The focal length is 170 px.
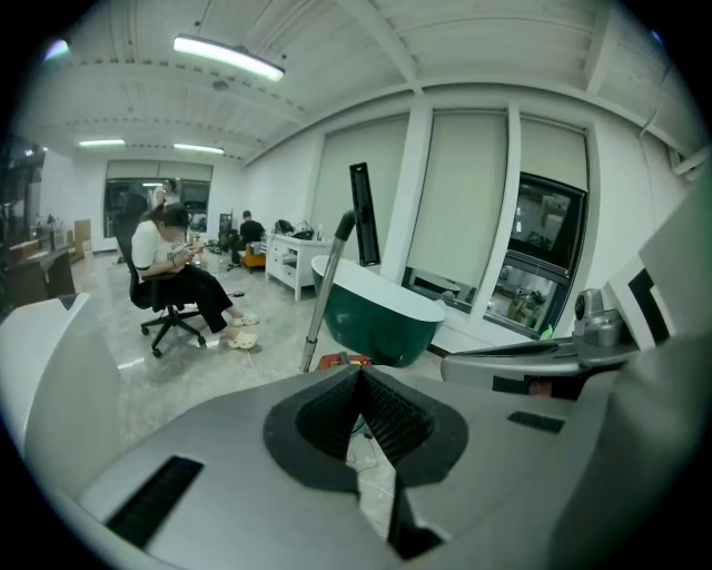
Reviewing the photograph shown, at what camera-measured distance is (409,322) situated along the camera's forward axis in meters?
1.065

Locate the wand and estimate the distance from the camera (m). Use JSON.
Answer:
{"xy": [322, 301], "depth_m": 0.469}

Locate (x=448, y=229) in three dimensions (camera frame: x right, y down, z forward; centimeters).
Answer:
(87.3, -51.0, 147.4)

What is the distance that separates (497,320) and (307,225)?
102.57 inches

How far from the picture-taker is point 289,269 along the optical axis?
204.6 cm

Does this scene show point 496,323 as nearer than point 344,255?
Yes

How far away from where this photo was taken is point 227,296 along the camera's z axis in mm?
1254

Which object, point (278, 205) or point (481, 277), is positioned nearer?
point (481, 277)

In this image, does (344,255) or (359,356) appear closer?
(359,356)

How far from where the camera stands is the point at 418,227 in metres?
1.653

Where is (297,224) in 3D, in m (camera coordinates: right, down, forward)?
(-0.975, -0.934, 2.525)

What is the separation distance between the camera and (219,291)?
1154 millimetres

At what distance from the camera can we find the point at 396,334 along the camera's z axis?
45.03 inches

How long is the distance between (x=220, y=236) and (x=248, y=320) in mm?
4093

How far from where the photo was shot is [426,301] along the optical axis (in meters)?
1.430

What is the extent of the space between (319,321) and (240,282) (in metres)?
2.433

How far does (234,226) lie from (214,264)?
2375mm

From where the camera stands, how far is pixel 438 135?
1333mm
